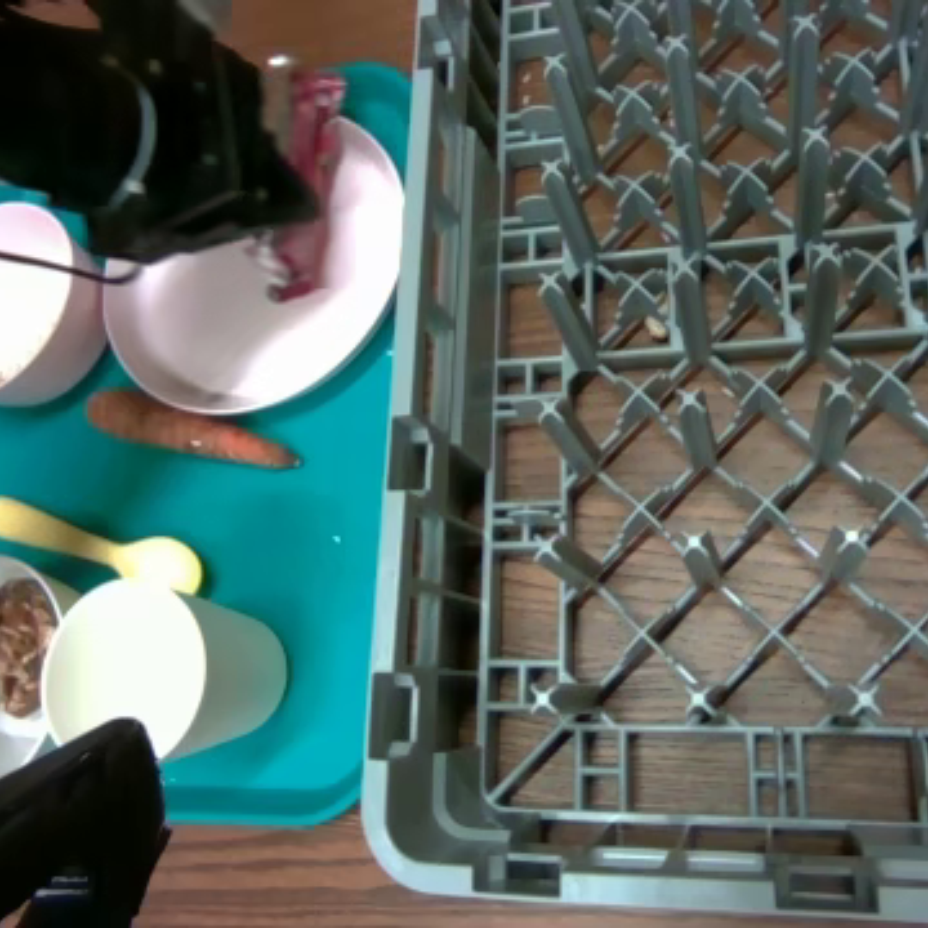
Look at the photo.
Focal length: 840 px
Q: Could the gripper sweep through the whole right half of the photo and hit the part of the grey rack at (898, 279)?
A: yes
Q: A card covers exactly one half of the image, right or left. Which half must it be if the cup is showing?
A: right
